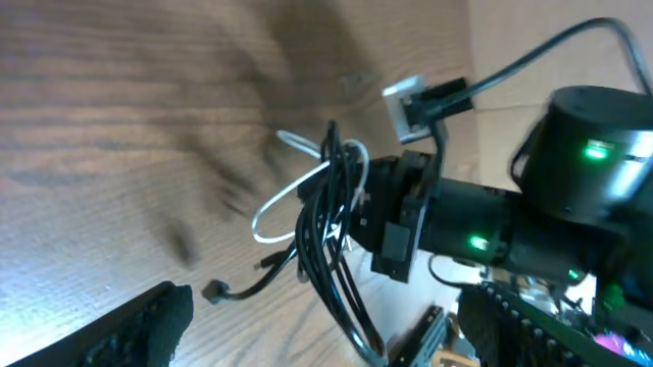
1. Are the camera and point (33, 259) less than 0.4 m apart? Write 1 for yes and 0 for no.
1
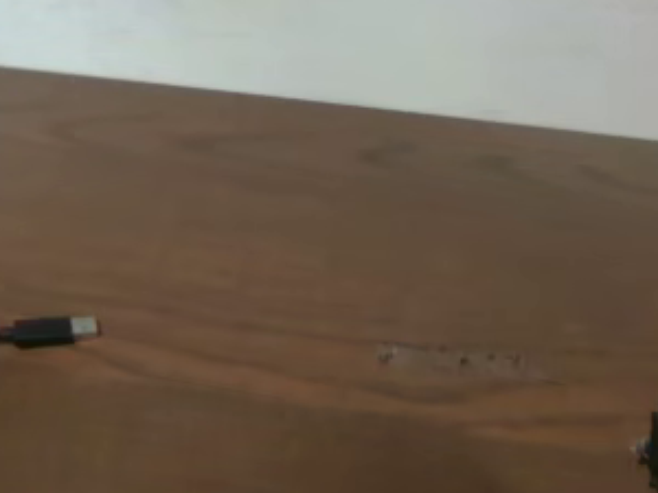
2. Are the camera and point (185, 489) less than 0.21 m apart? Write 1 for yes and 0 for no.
0
